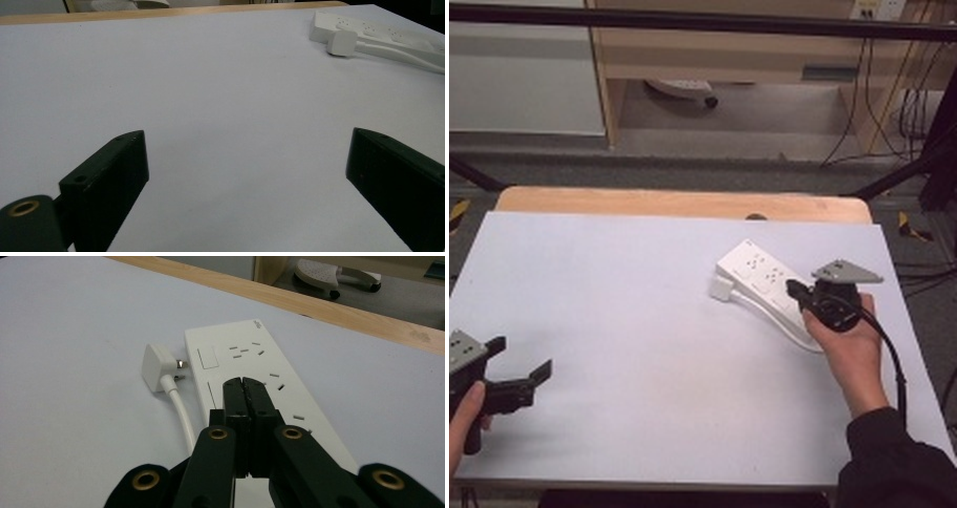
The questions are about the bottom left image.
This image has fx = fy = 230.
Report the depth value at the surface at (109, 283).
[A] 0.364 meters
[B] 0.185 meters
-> A
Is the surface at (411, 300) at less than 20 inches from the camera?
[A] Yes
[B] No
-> B
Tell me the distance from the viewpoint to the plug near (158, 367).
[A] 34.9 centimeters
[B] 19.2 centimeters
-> B
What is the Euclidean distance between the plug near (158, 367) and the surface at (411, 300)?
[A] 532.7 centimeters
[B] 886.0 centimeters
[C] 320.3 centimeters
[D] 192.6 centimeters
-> D
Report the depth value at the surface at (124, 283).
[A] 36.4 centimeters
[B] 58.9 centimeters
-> A
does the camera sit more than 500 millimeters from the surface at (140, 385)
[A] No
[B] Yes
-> A
